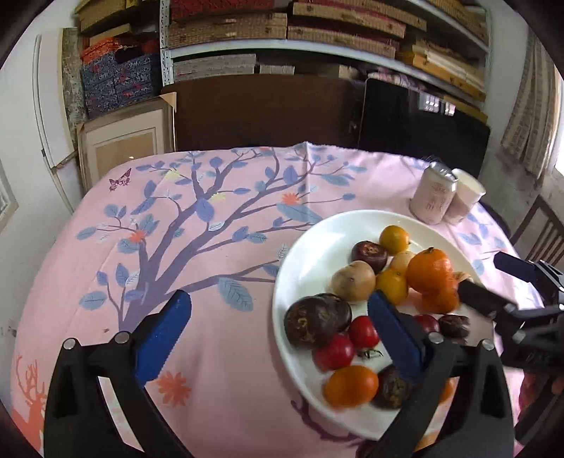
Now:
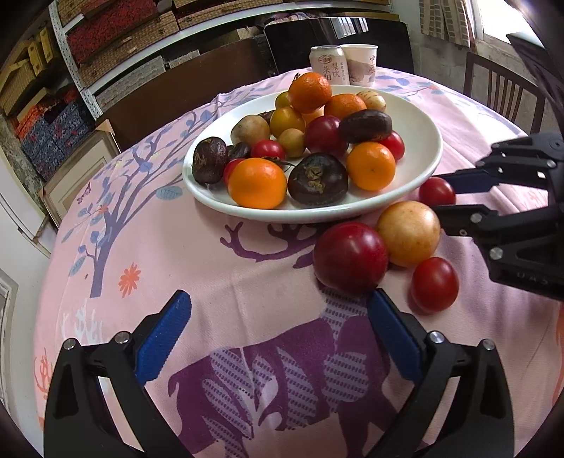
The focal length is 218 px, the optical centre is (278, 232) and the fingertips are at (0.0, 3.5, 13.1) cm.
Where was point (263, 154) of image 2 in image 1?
[365, 342]
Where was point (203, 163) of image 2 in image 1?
[305, 326]
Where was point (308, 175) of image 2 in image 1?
[393, 389]
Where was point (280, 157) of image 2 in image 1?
[375, 345]
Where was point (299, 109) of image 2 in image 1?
[410, 283]
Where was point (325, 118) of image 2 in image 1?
[428, 320]
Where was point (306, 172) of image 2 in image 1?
[394, 384]
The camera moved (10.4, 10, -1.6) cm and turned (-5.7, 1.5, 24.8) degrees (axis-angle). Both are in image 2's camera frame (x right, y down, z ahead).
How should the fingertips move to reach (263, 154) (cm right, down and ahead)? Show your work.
In image 1: (365, 342)
Lens distortion: too large to triangulate
Estimated depth ≈ 17.2 cm
Right of the camera ≈ -1.3 cm
Down from the camera ≈ -6.5 cm
Offset = (right, down, depth) − fingertips = (-1.3, -6.5, 17.2) − (0.0, 3.5, 13.1) = (-1.3, -10.0, 4.1) cm
Between the fingers? no
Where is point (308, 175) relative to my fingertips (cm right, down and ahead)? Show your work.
In image 1: (393, 389)
Lens distortion: too large to triangulate
Estimated depth ≈ 14.5 cm
Right of the camera = (x − centre x) × depth / focal length = (308 − 278) × 14.5 / 218 = 2.0 cm
Down from the camera = (y − centre y) × depth / focal length = (175 − 232) × 14.5 / 218 = -3.8 cm
Offset = (right, down, depth) − fingertips = (2.0, -3.8, 14.5) − (0.0, 3.5, 13.1) = (2.0, -7.3, 1.4) cm
Between the fingers? no
